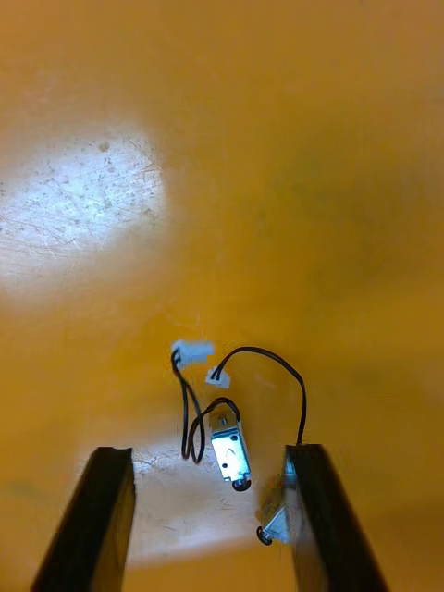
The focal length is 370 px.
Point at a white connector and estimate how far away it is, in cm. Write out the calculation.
Pixel: (189, 352)
Edges: (179, 353), (213, 353)
Size in pixels = 213 − 179 = 34 px
Physical size ≈ 1.2 cm
Depth = focal length × physical size / size in pixels = 370 × 1.2 / 34 = 13.1 cm
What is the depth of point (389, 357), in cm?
12.7
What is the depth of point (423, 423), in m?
0.133
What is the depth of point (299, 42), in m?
0.108
